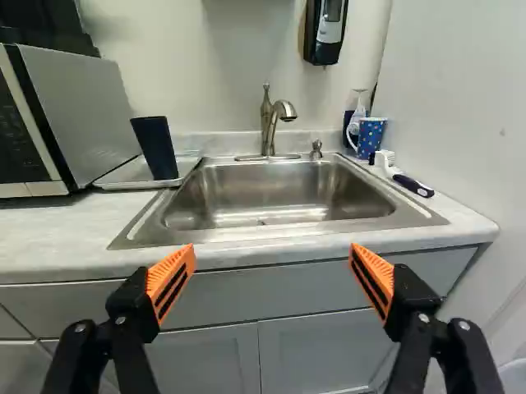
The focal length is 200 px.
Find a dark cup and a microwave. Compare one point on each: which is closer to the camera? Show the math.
Dark cup: pixel (152, 131), depth ≈ 50.3 cm
Microwave: pixel (66, 131), depth ≈ 42.0 cm
Compare the depths: 42.0 < 50.3
Closer to the camera: microwave
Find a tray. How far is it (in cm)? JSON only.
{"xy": [134, 176], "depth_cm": 58.9}
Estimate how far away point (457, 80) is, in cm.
42.6
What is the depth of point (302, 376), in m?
0.525
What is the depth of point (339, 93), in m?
0.782
